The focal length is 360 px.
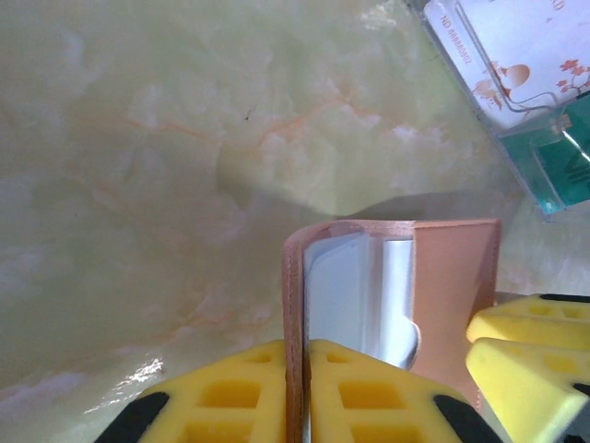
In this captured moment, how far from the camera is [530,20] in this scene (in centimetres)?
15.2

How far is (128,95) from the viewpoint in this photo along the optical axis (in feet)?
0.308

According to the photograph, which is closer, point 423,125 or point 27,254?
point 27,254

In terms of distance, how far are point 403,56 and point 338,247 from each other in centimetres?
8.9

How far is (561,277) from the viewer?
0.287 m

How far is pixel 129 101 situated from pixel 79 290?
5.0 centimetres

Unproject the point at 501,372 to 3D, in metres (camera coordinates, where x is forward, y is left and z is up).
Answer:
(0.136, -0.078, -0.057)

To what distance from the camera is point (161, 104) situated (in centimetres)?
9.9

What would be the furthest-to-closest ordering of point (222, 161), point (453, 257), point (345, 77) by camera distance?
point (453, 257) → point (345, 77) → point (222, 161)

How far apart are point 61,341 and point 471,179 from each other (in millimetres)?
193

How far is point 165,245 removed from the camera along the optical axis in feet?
0.337

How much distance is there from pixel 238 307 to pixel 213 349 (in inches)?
0.58

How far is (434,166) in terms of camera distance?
0.570ft

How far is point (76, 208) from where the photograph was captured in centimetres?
8.9

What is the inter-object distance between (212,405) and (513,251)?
0.228m

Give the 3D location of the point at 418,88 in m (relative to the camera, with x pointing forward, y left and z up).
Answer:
(0.162, -0.055, 0.060)

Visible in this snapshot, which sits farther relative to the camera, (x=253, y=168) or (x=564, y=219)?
(x=564, y=219)

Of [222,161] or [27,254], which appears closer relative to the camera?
[27,254]

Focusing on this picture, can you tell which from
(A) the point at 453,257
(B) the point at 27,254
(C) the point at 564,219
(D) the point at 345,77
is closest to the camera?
(B) the point at 27,254

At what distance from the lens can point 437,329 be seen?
0.523 ft

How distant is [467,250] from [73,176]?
6.06 inches

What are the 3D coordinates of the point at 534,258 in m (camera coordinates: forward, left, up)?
(0.252, -0.168, -0.026)

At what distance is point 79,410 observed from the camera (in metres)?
0.094
